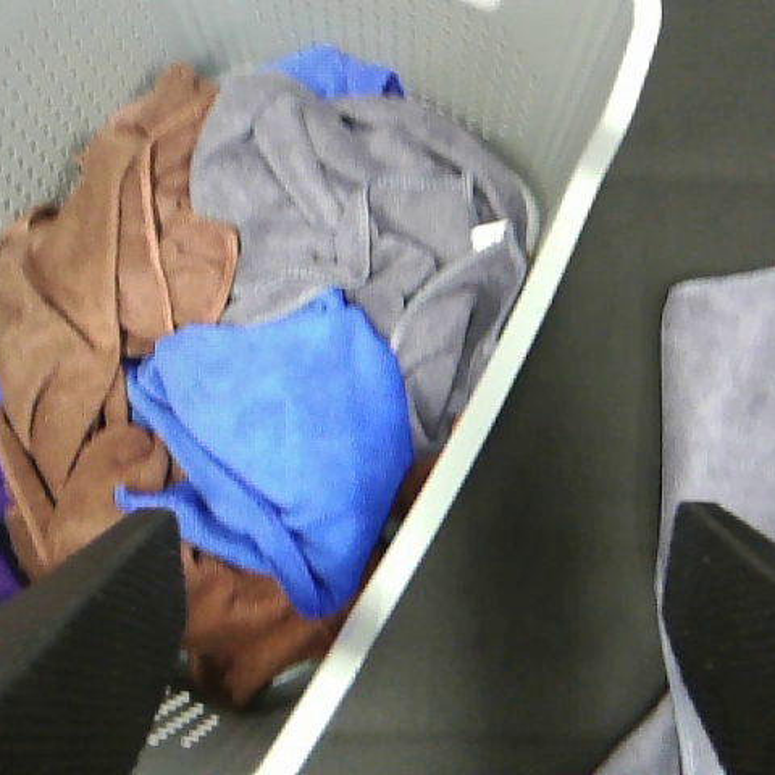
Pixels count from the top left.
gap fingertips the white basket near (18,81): 34.8 cm
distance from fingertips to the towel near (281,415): 27.4 cm
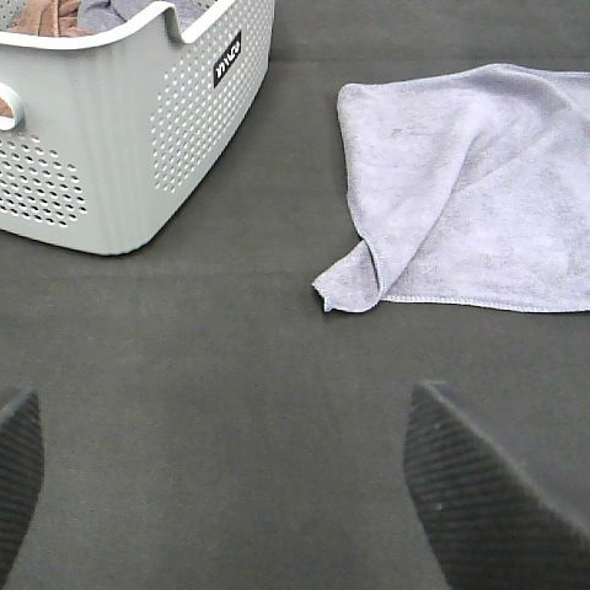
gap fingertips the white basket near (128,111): 30.4 cm
